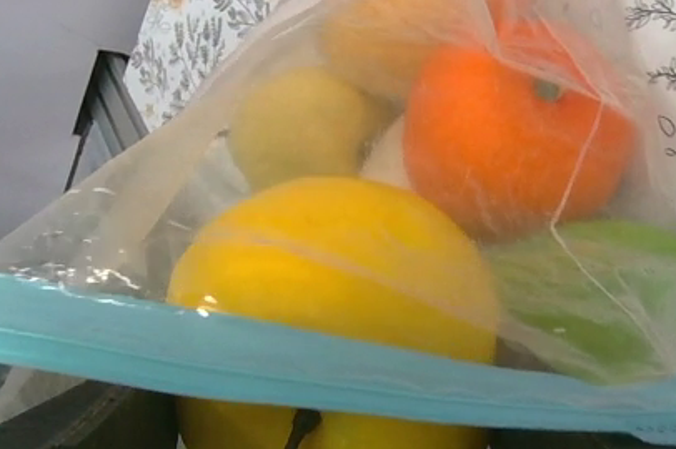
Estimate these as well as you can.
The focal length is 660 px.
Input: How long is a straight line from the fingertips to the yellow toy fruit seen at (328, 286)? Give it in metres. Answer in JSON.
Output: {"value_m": 0.038}
